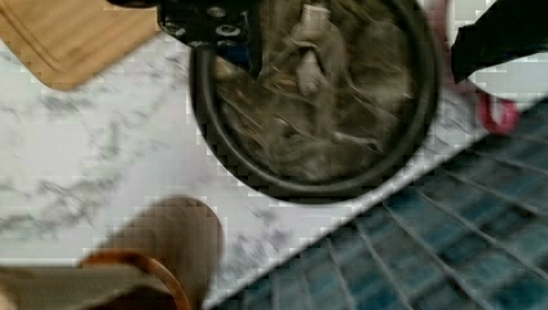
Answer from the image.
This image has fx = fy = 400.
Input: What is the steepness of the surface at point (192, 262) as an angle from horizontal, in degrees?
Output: 89°
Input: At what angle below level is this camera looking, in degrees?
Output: 82°
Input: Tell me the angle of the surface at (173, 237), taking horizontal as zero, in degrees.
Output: 89°
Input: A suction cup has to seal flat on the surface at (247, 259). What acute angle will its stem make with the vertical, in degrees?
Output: 0°
